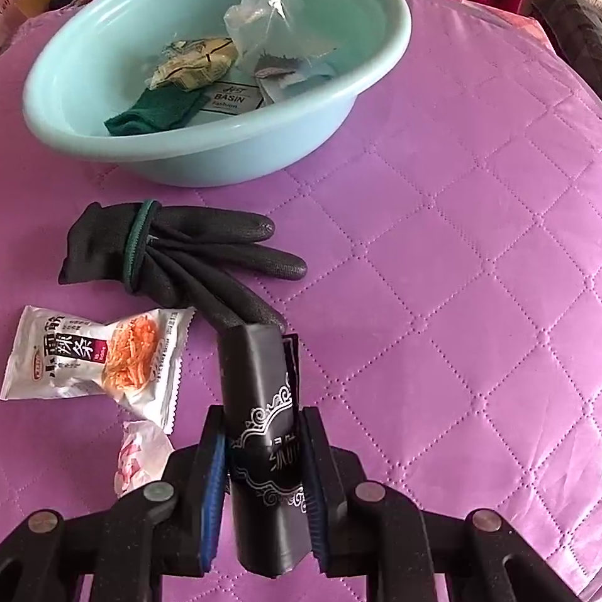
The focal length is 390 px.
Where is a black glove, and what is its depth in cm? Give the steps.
Pixel: (171, 255)
Opposite edges: (170, 307), (201, 206)
Size in pixels = √((201 - 170)² + (307 - 206)²) = 106 px
Real size ≈ 6.4 cm
Distance = focal length · real size / size in pixels = 390 · 6.4 / 106 = 23.5 cm
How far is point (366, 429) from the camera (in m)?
0.20
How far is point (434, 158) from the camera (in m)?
0.24
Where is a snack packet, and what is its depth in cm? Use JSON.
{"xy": [63, 357], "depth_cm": 21.6}
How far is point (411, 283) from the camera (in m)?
0.22
